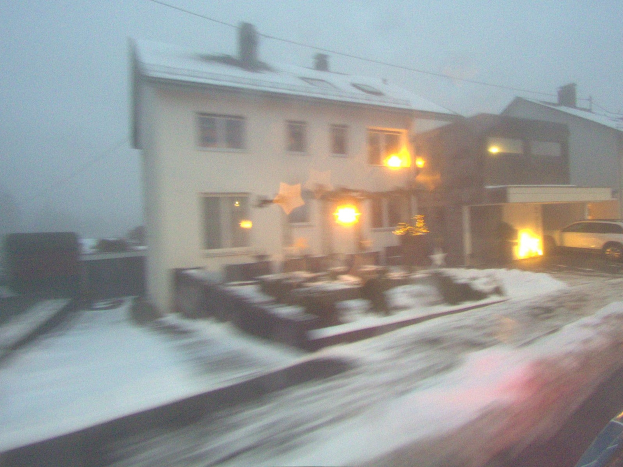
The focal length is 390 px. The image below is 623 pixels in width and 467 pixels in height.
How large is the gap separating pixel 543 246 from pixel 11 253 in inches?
1050

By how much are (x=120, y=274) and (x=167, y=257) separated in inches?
492

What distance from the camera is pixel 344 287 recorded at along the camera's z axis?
28.5ft

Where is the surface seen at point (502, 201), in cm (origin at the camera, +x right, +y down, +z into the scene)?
(686, -111, 1381)

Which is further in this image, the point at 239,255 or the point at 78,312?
the point at 78,312

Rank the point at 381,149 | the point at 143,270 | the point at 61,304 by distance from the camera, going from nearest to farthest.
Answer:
the point at 61,304, the point at 381,149, the point at 143,270

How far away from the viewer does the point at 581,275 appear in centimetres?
1202

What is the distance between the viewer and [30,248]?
20.5 m

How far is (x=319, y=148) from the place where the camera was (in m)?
15.9

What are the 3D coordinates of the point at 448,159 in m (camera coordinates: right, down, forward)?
(5.66, -2.95, 15.87)

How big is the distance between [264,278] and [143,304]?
10.0 m

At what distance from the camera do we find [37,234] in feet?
68.0

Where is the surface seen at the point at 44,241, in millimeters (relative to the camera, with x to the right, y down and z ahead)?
(-14275, 375, 20794)

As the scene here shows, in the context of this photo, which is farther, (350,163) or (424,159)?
(424,159)

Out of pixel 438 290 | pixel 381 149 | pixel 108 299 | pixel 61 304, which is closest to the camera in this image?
pixel 438 290

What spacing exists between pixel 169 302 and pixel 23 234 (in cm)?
1284

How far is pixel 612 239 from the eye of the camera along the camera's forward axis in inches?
637

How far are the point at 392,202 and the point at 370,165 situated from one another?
242cm

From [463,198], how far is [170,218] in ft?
36.4

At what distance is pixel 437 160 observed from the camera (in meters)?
17.1

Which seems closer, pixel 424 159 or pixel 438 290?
pixel 438 290

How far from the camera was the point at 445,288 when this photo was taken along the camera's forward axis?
6890 mm

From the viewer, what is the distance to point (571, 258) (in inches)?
630
